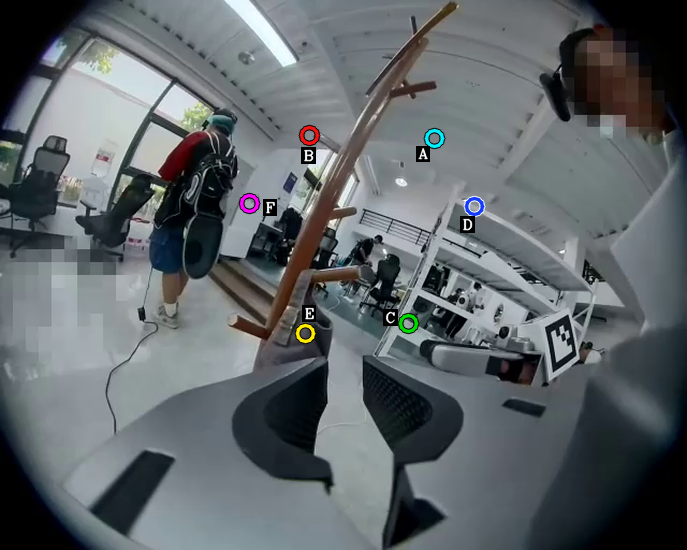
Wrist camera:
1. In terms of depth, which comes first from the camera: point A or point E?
Point E is nearer.
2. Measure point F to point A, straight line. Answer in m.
Best guess: 2.98 meters.
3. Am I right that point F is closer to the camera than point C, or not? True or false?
false
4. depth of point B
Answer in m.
Maybe 2.30 meters.
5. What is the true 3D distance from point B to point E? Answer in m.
Straight line: 3.35 meters.
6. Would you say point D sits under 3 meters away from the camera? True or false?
true
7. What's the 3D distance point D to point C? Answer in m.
They're about 1.31 meters apart.
